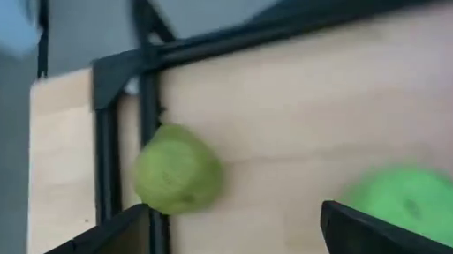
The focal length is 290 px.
| measured fingertip distance to the pale green fruit @ (178, 168) (cm) | 12.5 |
| lateral correction for the green apple @ (408, 195) (cm; count left as positive) | -11.9 |
| the green apple @ (408, 195) ahead of fingertips along the gripper's axis (cm) | 6.8 |
